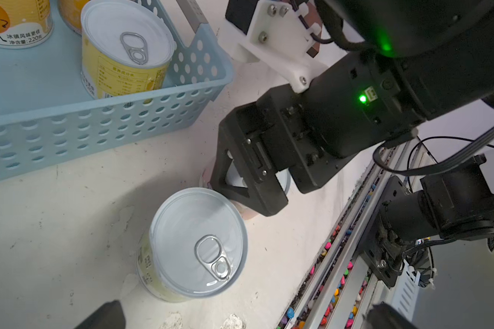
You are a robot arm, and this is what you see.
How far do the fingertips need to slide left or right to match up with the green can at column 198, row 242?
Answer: Left: 36 mm.
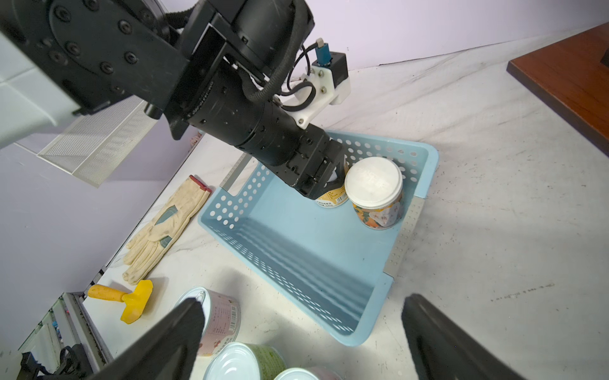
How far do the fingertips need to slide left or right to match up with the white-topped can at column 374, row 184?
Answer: Right: 85 mm.
